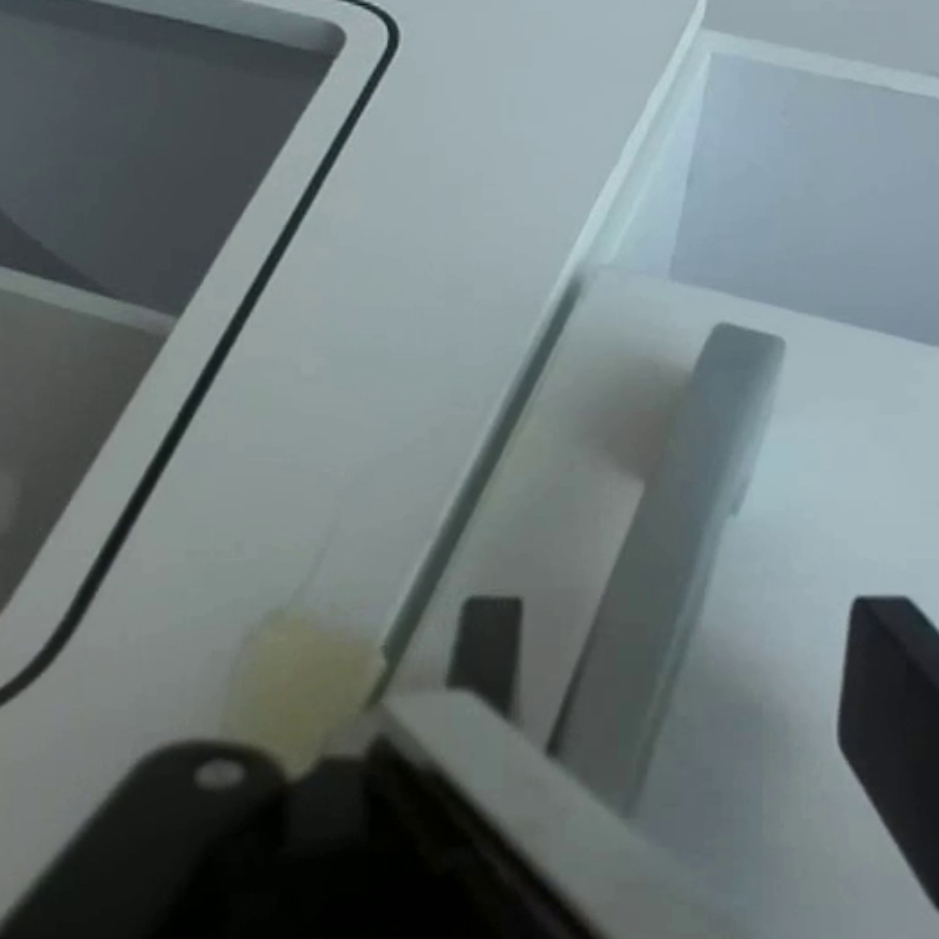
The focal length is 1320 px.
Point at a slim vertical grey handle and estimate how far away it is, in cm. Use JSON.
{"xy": [676, 557], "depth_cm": 19.2}
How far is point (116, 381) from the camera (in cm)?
23.8
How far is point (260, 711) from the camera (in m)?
0.182
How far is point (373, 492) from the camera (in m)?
0.209
